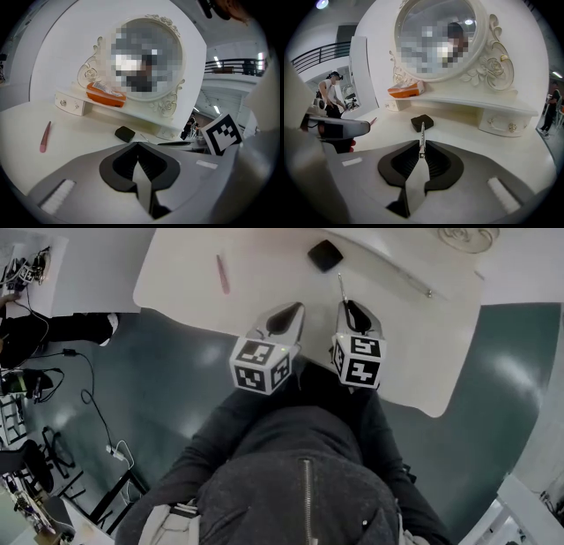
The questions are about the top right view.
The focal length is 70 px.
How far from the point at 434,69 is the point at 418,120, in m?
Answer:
Approximately 0.228 m
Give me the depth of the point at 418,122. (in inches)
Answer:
Approximately 8.5 in
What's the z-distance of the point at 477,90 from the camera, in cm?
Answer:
Approximately 20.7 cm
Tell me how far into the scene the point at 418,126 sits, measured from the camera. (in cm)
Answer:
Approximately 20.1 cm
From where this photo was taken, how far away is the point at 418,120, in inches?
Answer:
Approximately 9.1 in
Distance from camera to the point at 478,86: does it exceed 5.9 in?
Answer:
Yep
